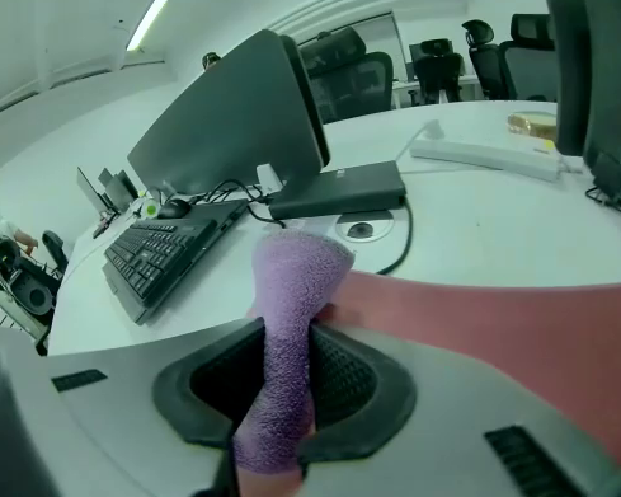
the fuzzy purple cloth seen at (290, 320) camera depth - 96mm
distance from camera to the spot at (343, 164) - 363mm
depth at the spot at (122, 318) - 207mm
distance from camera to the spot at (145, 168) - 509mm
